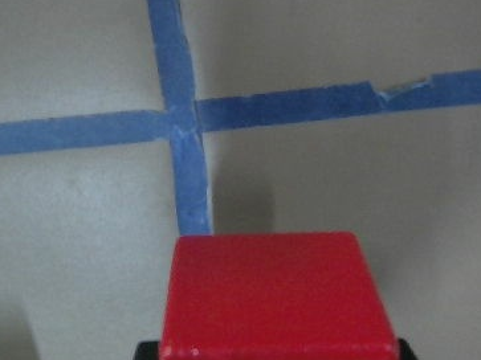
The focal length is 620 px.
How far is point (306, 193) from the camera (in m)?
0.185
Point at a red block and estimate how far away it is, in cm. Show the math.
Pixel: (280, 351)
Edges: (159, 351), (396, 351)
Size in pixels = 396 - 159 = 237 px
Physical size ≈ 4.7 cm
Distance = focal length · physical size / size in pixels = 620 · 4.7 / 237 = 12.3 cm
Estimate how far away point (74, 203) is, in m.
0.191
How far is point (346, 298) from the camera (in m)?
0.135
